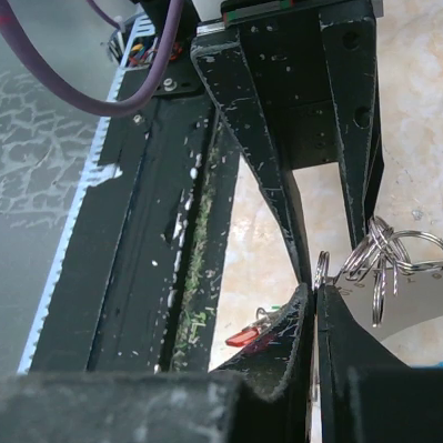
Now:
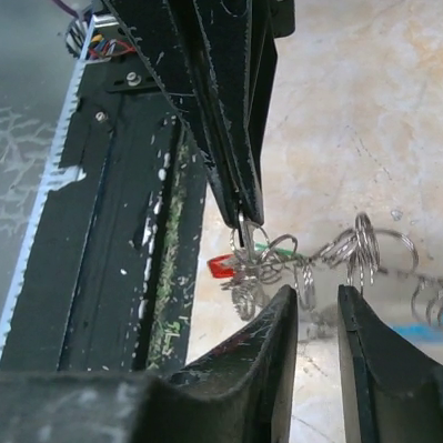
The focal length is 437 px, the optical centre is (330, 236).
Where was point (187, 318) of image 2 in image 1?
[213, 309]
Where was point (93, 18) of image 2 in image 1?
[135, 28]
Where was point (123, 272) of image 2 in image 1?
[154, 263]
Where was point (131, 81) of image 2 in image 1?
[167, 87]
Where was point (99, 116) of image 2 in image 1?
[136, 118]
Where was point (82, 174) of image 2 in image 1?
[119, 172]
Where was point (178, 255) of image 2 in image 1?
[206, 250]
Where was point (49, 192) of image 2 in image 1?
[88, 188]
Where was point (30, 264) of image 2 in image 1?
[68, 254]
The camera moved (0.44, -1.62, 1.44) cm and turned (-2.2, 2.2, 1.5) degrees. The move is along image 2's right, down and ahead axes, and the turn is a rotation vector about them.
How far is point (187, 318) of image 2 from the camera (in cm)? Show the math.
Same point in image 1: (213, 309)
Lens distortion: small
Corrected for the turn = (213, 309) rotated by (2.2, -2.2, -1.5) degrees = (197, 296)
Parallax in y = 296 − 318 = -22 px
Pixels from centre = 296 − 236 = 60 px
Depth = (focal length × move down − pixels from centre × move ahead) ÷ parallax = (437 × (-1.62) − 60 × 1.44) ÷ (-22) = (-707.94 − 86.4) ÷ (-22) = -794.34 ÷ (-22) = 36.1 cm
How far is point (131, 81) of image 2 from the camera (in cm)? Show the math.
Same point in image 1: (167, 87)
Lens distortion: small
Corrected for the turn = (167, 87) rotated by (2.2, -2.2, -1.5) degrees = (141, 70)
Parallax in y = 70 − 81 = -11 px
Pixels from centre = 70 − 236 = -166 px
Depth = (focal length × move down − pixels from centre × move ahead) ÷ parallax = (437 × (-1.62) − (-166) × 1.44) ÷ (-11) = (-707.94 − (-239.04)) ÷ (-11) = -468.9 ÷ (-11) = 42.6 cm
